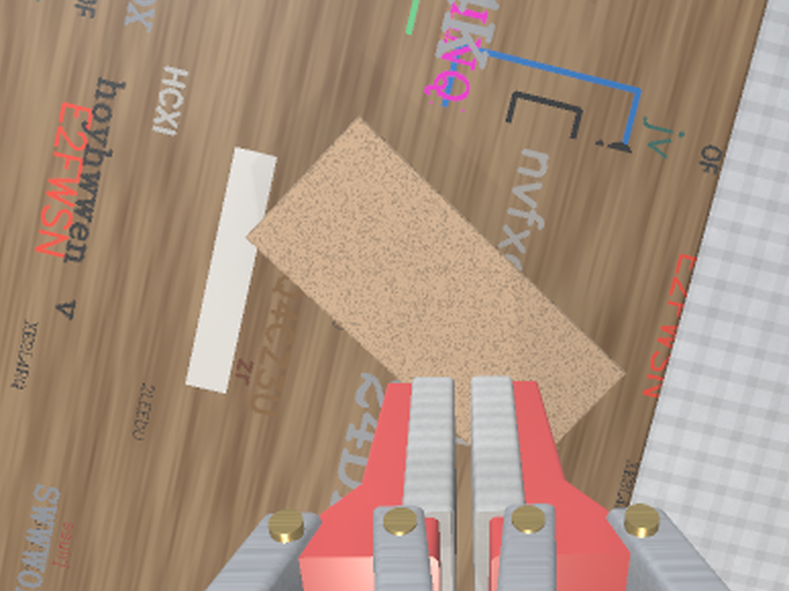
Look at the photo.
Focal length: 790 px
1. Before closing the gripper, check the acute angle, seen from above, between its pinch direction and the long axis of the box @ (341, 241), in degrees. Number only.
45
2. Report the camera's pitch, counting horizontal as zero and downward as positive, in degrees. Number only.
82
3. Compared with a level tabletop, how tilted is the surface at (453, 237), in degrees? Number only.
0
